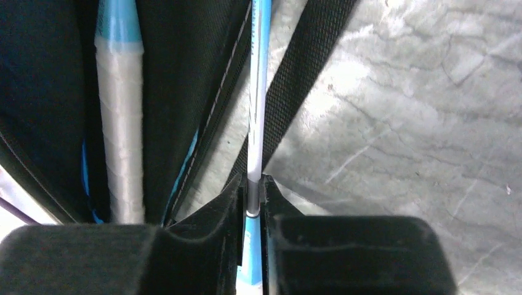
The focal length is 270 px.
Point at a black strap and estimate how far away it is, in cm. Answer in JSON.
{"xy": [323, 19], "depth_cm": 11.2}
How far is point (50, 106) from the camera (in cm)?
16.6
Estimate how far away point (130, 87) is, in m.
0.17
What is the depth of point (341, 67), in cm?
11.5
